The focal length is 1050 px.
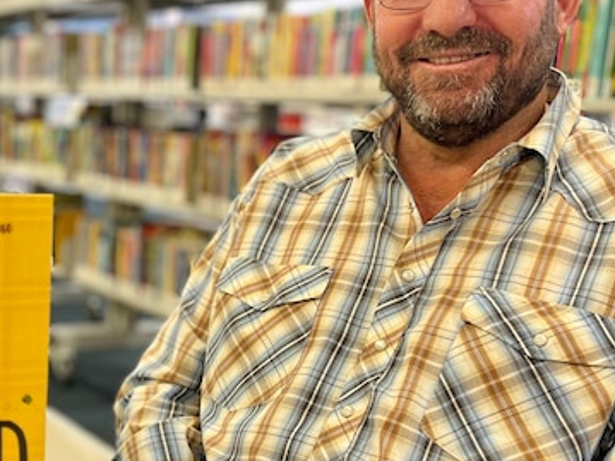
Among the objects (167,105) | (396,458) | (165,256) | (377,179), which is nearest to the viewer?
(396,458)

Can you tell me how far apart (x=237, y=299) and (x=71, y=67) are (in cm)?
379

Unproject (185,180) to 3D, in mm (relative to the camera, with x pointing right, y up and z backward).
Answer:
(-467, 190, -3987)

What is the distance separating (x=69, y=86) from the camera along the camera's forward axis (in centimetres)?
485

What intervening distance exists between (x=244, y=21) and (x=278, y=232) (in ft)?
7.97

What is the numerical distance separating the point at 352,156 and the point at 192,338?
315mm

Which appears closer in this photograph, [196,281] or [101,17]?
[196,281]

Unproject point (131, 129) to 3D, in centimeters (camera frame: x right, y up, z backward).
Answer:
(-76, 44, -445)

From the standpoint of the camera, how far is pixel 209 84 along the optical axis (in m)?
3.86

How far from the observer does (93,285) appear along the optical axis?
4691 mm

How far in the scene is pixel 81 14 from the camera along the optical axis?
5731 mm

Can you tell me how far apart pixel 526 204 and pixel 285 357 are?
33 cm

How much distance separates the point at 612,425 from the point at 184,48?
10.2ft

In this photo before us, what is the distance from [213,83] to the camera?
3852 mm

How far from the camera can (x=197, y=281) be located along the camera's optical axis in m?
1.39

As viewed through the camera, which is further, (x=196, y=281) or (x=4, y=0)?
(x=4, y=0)

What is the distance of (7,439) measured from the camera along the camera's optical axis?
0.71 m

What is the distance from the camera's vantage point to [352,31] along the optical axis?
3.13 m

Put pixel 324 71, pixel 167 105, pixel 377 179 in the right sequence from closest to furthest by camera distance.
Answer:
pixel 377 179 < pixel 324 71 < pixel 167 105

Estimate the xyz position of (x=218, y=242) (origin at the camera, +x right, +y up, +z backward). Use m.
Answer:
(-0.12, -0.02, -1.42)

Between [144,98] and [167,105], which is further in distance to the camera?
[167,105]

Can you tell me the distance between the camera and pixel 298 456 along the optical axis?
1.20 metres

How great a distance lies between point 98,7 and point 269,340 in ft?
14.4
